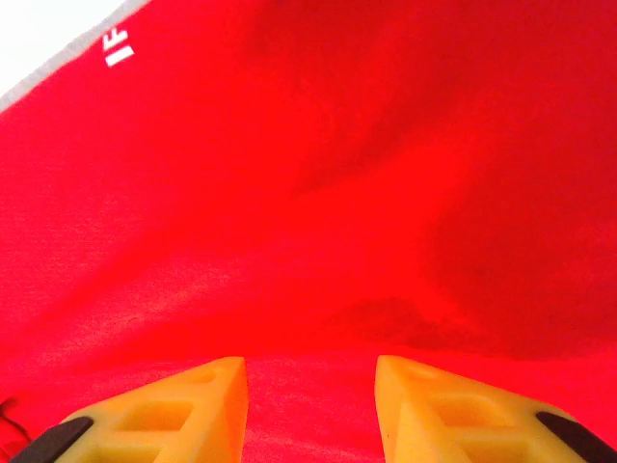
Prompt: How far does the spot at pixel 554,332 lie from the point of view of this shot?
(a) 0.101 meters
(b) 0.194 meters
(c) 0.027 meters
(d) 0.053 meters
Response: a

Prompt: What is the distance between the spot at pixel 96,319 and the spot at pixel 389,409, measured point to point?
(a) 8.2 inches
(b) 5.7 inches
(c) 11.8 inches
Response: b

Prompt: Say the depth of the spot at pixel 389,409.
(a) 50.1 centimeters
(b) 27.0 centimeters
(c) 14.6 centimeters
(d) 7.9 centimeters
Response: d

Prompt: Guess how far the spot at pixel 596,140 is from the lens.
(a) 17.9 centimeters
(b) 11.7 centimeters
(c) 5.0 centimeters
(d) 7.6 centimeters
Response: d

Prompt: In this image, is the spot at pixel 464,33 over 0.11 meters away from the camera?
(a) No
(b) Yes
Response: a

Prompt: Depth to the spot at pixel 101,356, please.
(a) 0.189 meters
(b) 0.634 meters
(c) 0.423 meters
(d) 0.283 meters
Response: a

